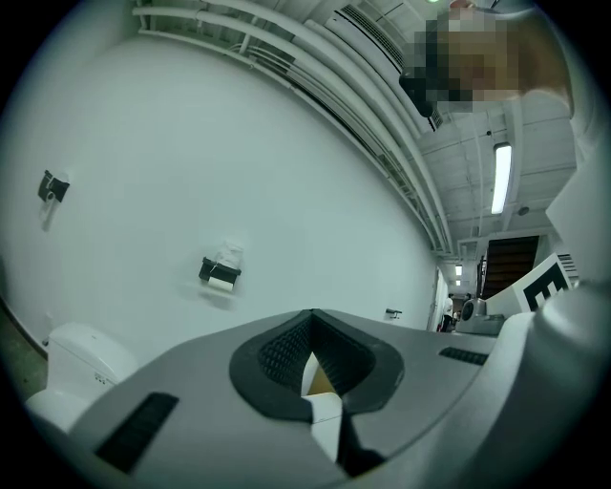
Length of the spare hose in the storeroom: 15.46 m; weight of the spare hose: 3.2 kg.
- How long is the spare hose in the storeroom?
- 15.46 m
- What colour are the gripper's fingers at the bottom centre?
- The gripper's fingers are black.
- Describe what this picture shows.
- A fisheye view from a gripper shows a large pale wall with toilet paper holders on it, part of a white toilet at the lower left, pipes along the ceiling, and a person with a blurred face at the upper right.
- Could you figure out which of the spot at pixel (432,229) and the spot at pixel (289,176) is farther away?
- the spot at pixel (432,229)
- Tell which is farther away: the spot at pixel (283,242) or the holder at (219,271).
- the spot at pixel (283,242)
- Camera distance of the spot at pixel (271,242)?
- 0.742 m
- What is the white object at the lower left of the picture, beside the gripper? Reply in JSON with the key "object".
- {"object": "toilet"}
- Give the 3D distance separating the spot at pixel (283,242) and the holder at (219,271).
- 0.361 m
